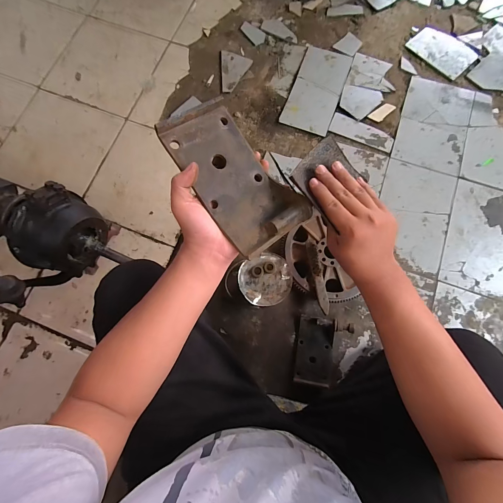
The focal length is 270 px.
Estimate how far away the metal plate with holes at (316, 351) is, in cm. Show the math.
Endpoints: (317, 316), (312, 386)
Real span ≈ 21.8 cm
Apparent span = √((317 - 312)² + (386 - 316)²) = 70 px
Depth = focal length · real span / apparent span = 270 · 21.8 / 70 = 84.1 cm
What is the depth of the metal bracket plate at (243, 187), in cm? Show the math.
Endpoints: (188, 111), (280, 238)
Real span ≈ 20.9 cm
Apparent span = √((280 - 188)² + (238 - 111)²) = 157 px
Depth = focal length · real span / apparent span = 270 · 20.9 / 157 = 35.9 cm
